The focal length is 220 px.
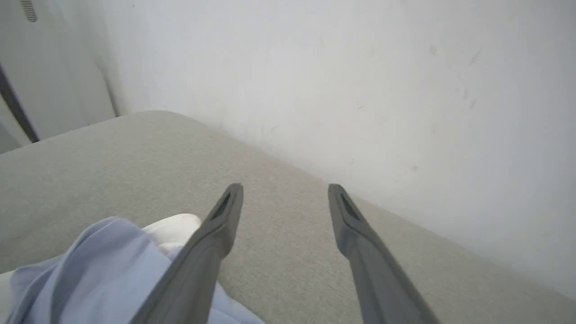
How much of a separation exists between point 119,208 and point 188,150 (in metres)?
0.157

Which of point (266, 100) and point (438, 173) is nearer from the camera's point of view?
point (438, 173)

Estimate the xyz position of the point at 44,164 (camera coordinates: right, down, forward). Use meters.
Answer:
(-0.356, 0.005, 0.311)

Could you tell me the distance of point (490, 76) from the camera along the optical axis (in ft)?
1.095

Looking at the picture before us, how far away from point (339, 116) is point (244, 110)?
290 mm

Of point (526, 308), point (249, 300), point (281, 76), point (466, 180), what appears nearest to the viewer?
point (249, 300)

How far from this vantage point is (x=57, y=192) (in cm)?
28.0

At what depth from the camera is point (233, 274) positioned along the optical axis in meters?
0.240

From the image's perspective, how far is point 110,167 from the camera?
0.332 m

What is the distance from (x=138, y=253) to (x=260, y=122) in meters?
0.472

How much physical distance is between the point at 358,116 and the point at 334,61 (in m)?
0.126

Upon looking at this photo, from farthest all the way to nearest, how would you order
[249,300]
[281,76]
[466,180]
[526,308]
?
[281,76] → [466,180] → [526,308] → [249,300]

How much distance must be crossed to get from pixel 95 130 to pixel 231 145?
0.248m

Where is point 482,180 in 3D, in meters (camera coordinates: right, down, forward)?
(0.375, 0.038, 0.413)

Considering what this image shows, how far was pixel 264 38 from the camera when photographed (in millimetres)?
505

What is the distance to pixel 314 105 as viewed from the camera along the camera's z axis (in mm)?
524

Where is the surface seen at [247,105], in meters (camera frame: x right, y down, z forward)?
(-0.111, -0.157, 0.634)

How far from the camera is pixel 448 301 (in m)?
0.265

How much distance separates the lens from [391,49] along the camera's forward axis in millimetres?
387

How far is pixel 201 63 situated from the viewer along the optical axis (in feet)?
2.136

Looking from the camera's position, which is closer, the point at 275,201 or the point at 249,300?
the point at 249,300

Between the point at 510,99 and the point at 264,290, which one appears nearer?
the point at 264,290

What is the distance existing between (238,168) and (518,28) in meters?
0.469
